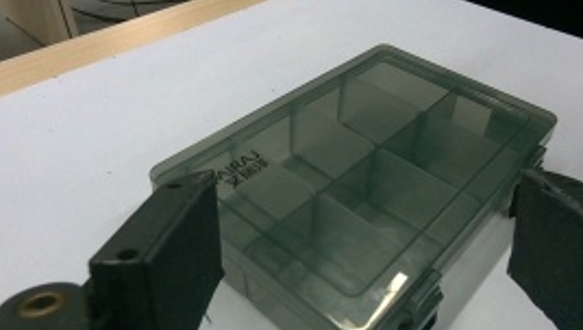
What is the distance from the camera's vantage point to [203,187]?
0.091 m

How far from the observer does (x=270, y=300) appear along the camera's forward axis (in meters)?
0.213

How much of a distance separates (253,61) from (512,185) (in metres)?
0.245

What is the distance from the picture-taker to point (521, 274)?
0.093 m

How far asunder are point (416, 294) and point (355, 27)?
0.338m

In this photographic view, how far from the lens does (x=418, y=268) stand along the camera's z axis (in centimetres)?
19.1

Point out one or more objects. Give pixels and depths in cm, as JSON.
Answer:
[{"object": "box", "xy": [360, 189], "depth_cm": 26.1}]

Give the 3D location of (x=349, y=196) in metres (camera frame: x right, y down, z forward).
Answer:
(0.032, 0.017, 0.257)

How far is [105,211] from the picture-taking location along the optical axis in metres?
0.276

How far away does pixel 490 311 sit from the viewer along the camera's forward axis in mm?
224

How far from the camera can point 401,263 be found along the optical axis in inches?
7.58

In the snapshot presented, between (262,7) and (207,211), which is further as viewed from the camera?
(262,7)

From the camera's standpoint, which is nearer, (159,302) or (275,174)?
(159,302)

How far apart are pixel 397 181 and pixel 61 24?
5.572ft

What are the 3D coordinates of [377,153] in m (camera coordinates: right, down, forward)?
(0.047, -0.006, 0.253)

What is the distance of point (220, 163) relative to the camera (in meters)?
0.250

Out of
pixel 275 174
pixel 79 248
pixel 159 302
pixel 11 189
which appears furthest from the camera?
pixel 11 189

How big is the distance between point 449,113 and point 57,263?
24.5 centimetres
